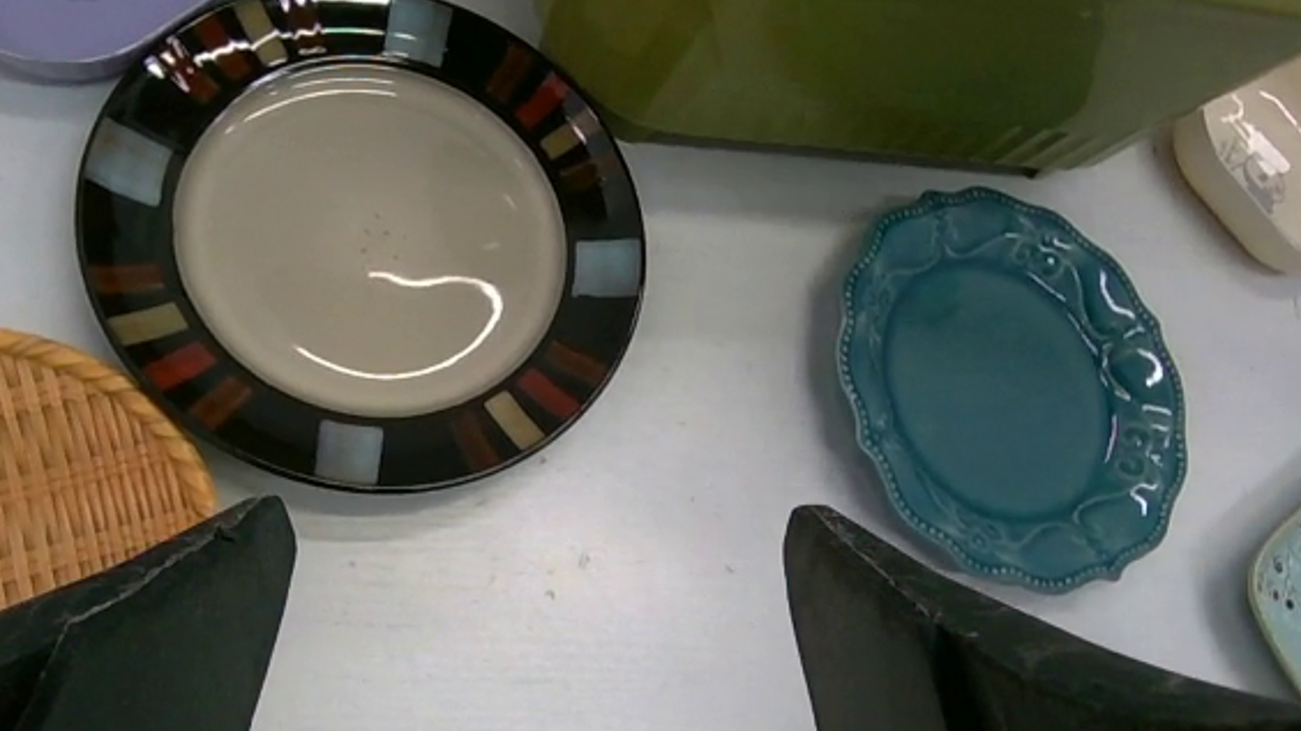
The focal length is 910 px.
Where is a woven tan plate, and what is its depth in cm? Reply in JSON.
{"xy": [12, 469], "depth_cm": 31.1}
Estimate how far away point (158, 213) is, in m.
0.346
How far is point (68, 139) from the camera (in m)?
0.359
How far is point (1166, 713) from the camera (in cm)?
6.2
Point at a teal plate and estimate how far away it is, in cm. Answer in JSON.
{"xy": [1011, 383], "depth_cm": 45.4}
